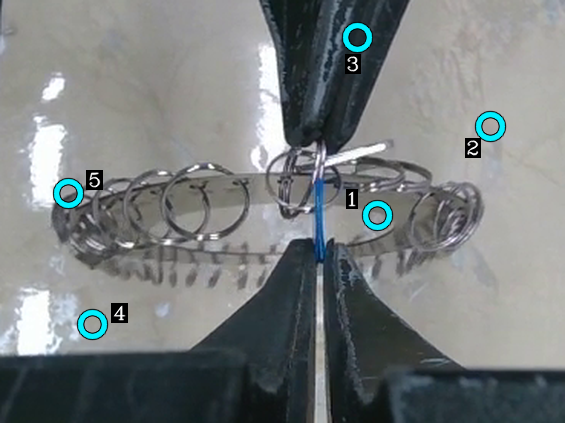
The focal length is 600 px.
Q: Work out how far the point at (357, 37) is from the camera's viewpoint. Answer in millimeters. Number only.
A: 128
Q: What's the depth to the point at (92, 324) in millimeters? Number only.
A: 377
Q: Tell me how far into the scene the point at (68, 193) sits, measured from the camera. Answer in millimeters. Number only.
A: 390
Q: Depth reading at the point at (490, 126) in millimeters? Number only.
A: 446
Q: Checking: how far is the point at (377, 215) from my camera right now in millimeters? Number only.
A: 419
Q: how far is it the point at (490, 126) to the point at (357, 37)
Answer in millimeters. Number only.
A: 349
